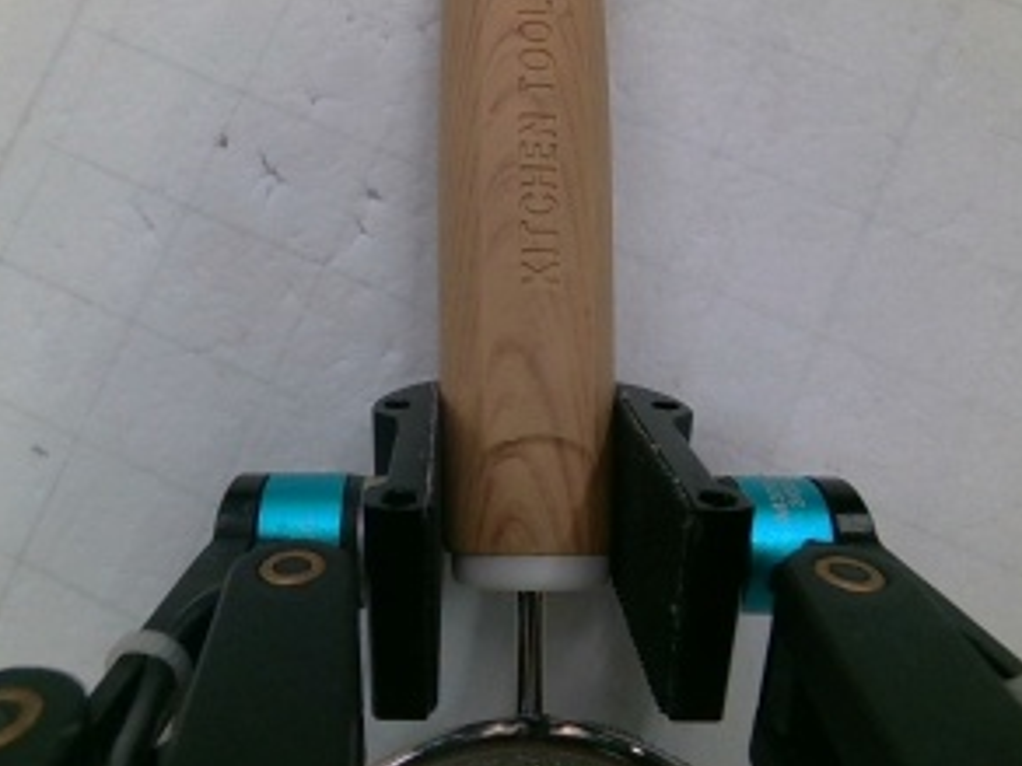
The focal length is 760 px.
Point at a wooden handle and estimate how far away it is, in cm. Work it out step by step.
Pixel: (526, 120)
Opposite edges: (442, 292), (610, 292)
Apparent size = 610 - 442 = 168 px
Actual size ≈ 1.9 cm
Distance from the camera = focal length * actual size / apparent size = 760 * 1.9 / 168 = 8.6 cm
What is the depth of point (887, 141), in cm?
11.4
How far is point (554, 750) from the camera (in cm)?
8.7
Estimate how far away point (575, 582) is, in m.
0.083
